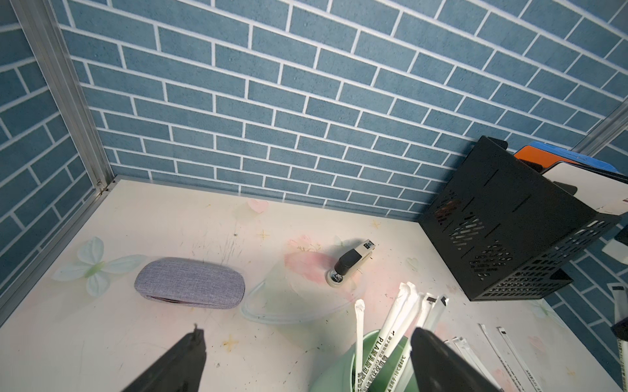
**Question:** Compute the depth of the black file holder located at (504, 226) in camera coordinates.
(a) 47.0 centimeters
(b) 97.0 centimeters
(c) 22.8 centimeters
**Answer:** (a)

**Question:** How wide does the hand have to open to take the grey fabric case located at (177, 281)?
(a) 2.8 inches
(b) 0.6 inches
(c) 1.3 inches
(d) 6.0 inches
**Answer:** (a)

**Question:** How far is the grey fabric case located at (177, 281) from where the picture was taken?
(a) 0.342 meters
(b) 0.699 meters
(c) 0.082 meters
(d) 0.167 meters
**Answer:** (a)

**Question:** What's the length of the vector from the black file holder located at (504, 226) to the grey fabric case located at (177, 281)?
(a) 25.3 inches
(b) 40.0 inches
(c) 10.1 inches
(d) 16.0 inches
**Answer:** (a)

